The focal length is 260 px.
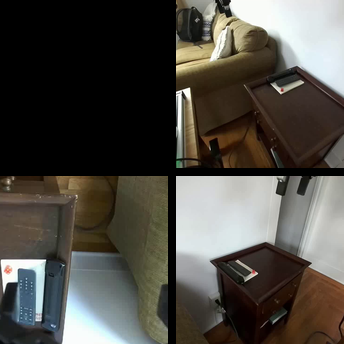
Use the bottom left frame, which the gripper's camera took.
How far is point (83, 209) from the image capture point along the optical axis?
129.4 centimetres

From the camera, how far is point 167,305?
15.9 cm

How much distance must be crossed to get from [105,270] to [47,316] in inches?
23.31

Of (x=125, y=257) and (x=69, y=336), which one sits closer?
(x=69, y=336)

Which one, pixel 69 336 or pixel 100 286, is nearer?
pixel 69 336

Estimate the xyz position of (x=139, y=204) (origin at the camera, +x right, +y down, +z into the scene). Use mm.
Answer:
(191, -194, 965)

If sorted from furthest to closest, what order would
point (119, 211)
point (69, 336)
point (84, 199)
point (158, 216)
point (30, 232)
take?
1. point (84, 199)
2. point (119, 211)
3. point (69, 336)
4. point (158, 216)
5. point (30, 232)

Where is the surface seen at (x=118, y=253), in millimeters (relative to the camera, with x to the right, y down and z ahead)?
(172, -35, 1377)

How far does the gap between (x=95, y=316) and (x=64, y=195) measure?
1.596 ft

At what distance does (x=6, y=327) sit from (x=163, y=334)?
2.324 ft

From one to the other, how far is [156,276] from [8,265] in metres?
0.376

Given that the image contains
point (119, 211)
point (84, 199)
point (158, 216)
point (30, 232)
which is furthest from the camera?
point (84, 199)

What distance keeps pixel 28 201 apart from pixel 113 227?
781mm

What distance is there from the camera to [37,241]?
0.601 meters

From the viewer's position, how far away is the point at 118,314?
3.050 feet

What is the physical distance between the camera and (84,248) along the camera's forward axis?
4.562ft

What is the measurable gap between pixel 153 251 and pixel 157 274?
2.30 inches

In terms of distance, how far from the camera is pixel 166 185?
25.22 inches

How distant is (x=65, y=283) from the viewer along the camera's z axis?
0.627m

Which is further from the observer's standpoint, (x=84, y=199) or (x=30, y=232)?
(x=84, y=199)

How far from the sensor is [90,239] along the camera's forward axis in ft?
4.500

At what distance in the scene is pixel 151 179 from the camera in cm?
87.9

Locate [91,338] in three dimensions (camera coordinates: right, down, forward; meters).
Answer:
(0.021, 0.240, 0.809)
